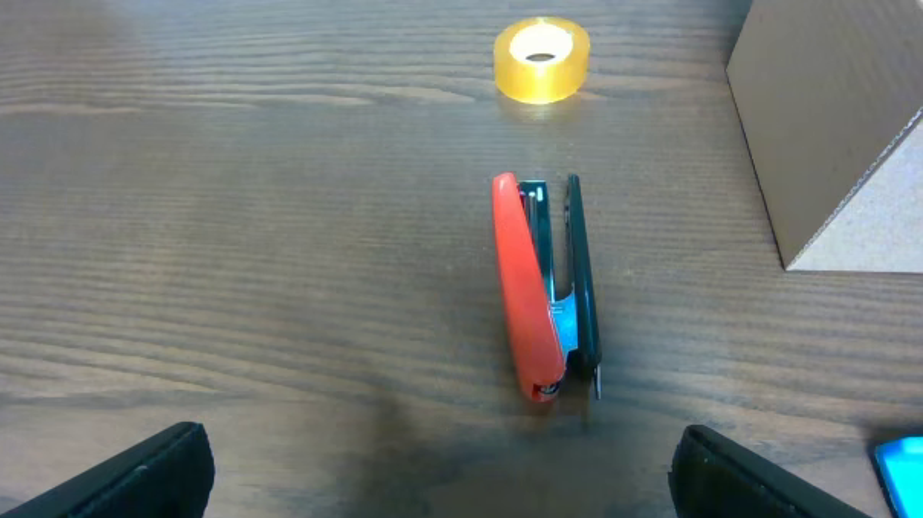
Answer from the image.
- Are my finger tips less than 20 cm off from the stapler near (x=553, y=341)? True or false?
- true
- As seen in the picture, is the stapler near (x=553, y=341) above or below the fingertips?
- above
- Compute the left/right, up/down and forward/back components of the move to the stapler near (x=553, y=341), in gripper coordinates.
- 4.2 cm right / 2.7 cm down / 7.8 cm forward
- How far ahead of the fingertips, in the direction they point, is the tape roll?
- approximately 23.5 cm
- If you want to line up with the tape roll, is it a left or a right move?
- right
